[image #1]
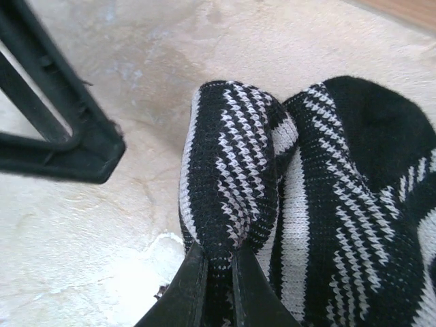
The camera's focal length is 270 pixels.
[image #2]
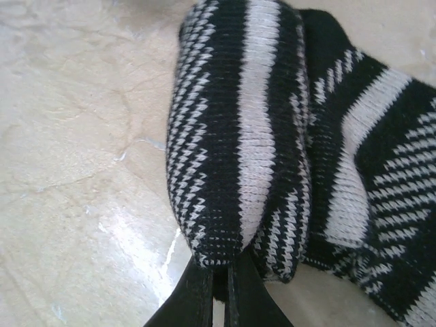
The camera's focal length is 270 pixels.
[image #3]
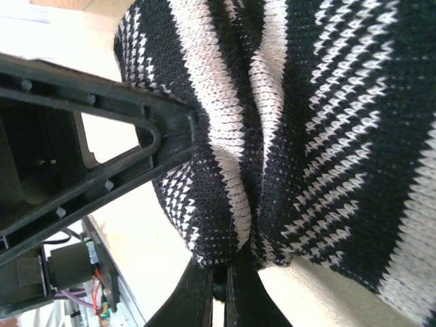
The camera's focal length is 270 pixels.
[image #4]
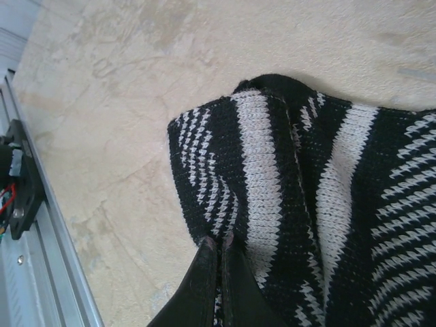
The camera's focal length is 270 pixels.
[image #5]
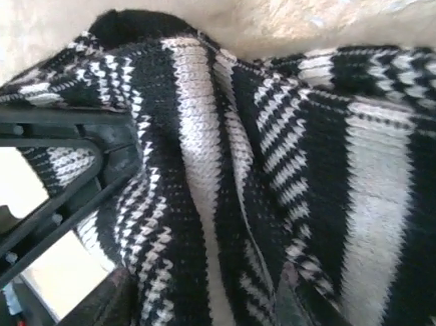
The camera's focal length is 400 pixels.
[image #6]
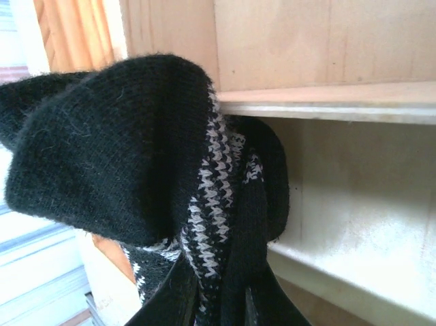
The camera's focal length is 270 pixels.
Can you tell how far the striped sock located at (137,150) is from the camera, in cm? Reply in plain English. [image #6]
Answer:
The camera is 6.3 centimetres from the striped sock located at (137,150).
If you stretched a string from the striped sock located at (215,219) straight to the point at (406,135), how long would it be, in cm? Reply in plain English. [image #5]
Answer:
~4.7 centimetres
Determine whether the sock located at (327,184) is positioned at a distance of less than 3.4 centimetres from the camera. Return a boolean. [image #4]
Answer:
False
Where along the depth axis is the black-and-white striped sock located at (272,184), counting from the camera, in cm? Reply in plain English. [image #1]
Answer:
Maybe 8.4 centimetres.
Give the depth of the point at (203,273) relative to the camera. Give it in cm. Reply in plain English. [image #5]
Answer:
Maybe 9.4 centimetres.
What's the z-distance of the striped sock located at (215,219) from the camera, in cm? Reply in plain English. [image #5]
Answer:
It's 9.8 centimetres away.
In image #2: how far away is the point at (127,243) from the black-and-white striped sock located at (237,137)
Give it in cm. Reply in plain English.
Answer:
Somewhere around 7.5 centimetres.
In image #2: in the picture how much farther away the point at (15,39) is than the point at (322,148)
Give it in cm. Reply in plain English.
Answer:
Around 8.0 centimetres deeper.
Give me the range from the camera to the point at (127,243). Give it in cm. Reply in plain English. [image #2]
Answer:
It's roughly 11.8 centimetres from the lens.
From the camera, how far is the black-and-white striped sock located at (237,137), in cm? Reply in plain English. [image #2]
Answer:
That's 7.7 centimetres.
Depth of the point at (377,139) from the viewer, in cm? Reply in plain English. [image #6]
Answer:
8.8 centimetres or so.
